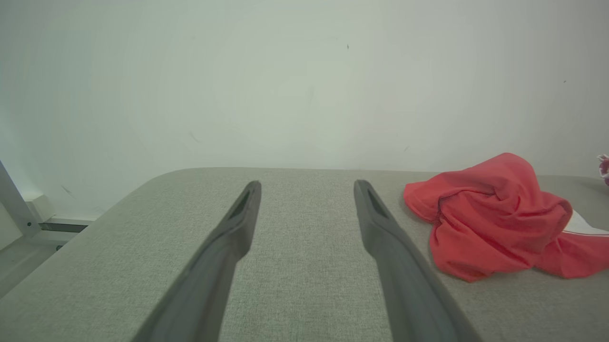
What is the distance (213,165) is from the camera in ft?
2.18

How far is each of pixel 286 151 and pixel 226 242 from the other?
579 millimetres

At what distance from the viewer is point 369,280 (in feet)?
0.78

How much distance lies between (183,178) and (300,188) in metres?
0.25

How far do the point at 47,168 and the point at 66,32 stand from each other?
426 mm

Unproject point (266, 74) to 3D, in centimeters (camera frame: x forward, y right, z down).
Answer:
(56.4, -9.4, -26.3)

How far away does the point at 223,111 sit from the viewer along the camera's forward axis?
603 mm

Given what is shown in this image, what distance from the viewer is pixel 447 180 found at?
0.31 meters

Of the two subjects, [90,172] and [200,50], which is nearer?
[200,50]

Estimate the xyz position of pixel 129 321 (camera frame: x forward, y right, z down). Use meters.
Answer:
(0.199, -0.158, 0.127)

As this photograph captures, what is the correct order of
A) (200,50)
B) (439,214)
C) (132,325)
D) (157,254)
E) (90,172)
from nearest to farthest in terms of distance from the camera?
1. (132,325)
2. (157,254)
3. (439,214)
4. (200,50)
5. (90,172)

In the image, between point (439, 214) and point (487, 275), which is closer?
point (487, 275)

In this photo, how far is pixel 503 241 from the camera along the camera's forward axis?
0.23 m

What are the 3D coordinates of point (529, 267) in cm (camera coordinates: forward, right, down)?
(22.1, 22.6, 8.7)

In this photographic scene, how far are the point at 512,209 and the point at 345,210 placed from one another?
189mm

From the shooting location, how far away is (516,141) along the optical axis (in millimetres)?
619

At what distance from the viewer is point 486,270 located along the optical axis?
0.729ft

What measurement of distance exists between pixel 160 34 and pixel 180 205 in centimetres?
44.9

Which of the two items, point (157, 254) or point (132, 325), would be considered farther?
point (157, 254)

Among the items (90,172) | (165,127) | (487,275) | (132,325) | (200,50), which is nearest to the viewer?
(132,325)

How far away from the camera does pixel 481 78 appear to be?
0.56 meters

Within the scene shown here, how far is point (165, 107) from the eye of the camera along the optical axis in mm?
602

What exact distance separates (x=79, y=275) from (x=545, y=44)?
0.98 metres
